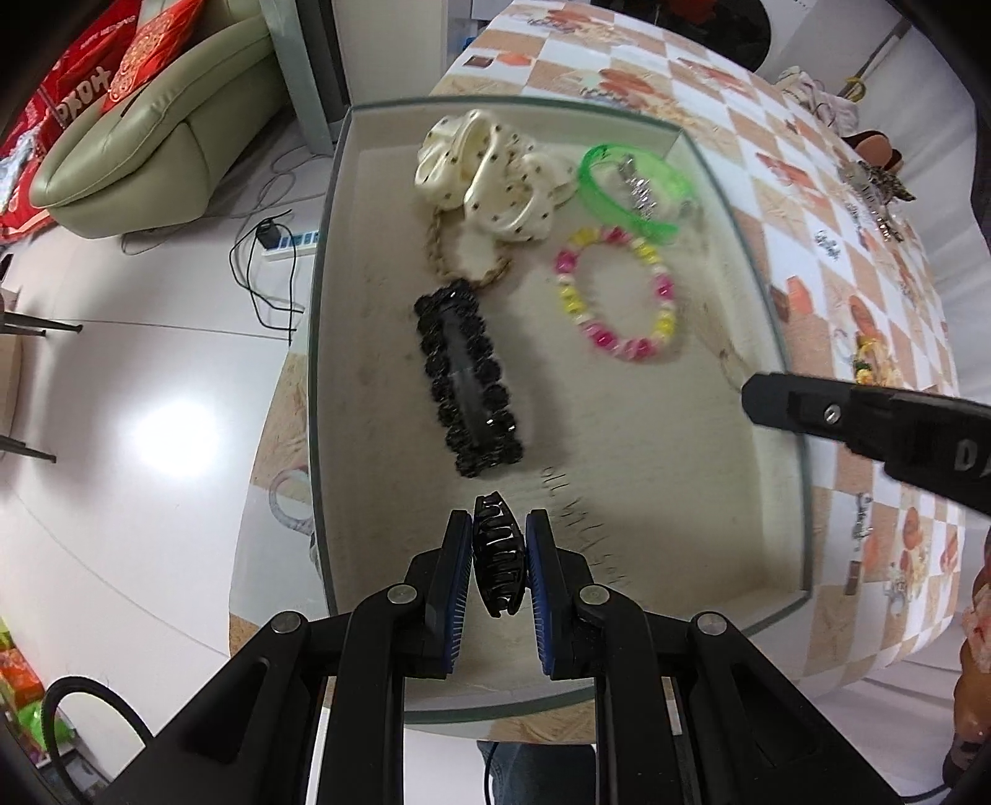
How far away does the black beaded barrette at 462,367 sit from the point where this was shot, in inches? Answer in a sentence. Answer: The black beaded barrette at 462,367 sits about 5.8 inches away.
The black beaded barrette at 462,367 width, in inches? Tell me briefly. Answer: 1.1 inches, roughly.
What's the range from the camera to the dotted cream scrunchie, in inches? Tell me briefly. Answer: 5.1 inches from the camera.
